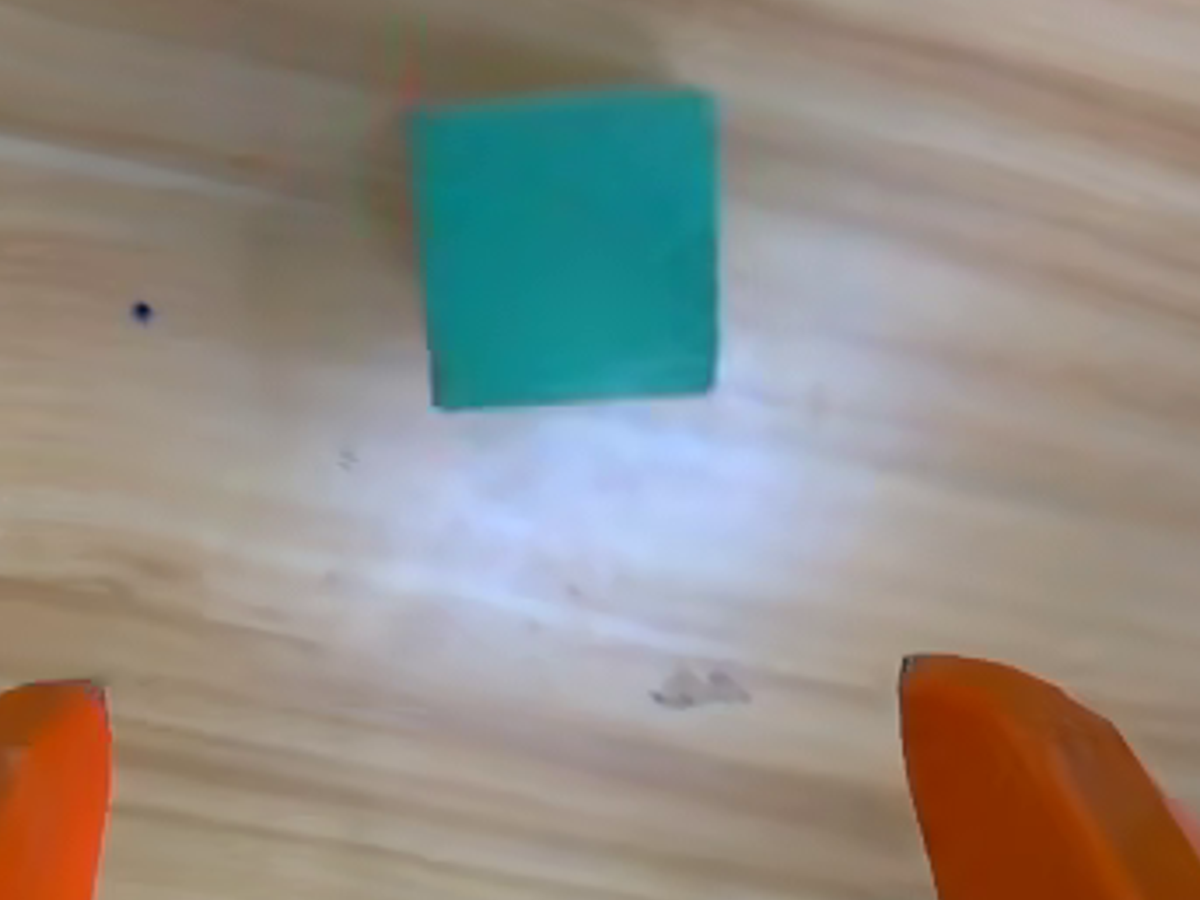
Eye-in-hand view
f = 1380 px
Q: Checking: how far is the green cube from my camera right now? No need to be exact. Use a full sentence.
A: Along the camera's viewing axis, the green cube is 7 inches out.
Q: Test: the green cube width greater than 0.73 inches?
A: yes
